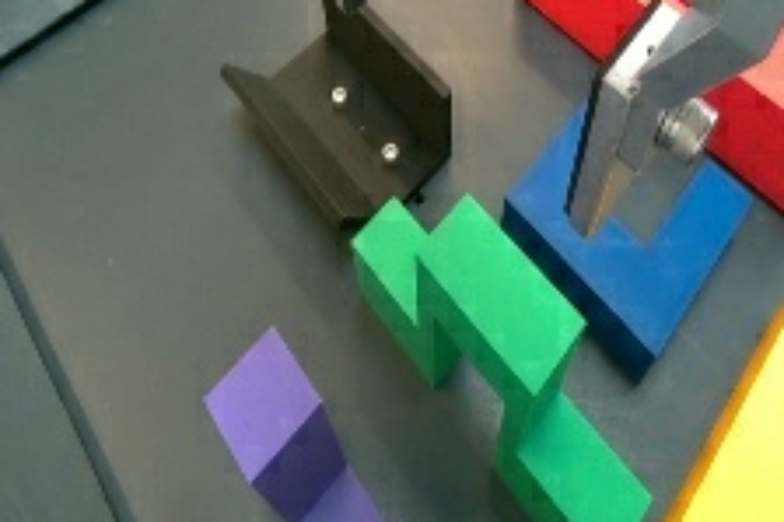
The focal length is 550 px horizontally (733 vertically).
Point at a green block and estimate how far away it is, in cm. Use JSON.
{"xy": [579, 492], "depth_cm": 22.7}
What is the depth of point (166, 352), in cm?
30.1
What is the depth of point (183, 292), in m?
0.316
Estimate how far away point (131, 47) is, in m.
0.400
